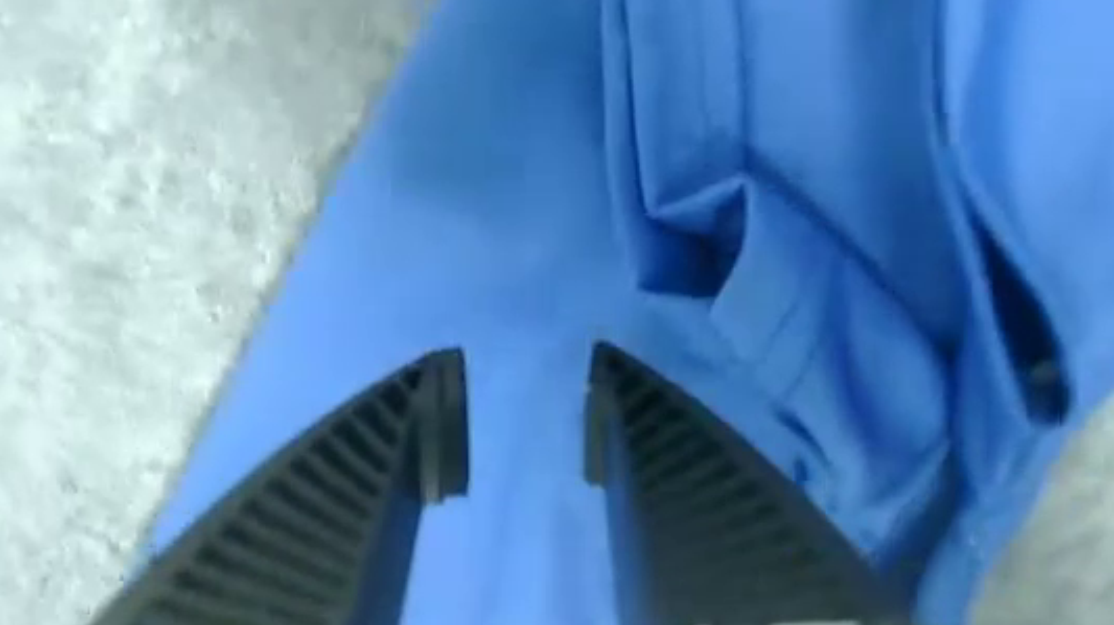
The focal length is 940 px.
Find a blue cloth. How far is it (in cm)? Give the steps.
Location: (786, 97)
Edges: (430, 18), (1113, 389)
Apparent size = sqrt((1113 - 430)**2 + (389 - 18)**2) = 777 px
Physical size ~ 13.1 cm
Distance = focal length * physical size / apparent size = 940 * 13.1 / 777 = 15.8 cm
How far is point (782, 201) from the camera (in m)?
0.157
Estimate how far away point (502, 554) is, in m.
0.187
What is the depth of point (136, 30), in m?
0.176
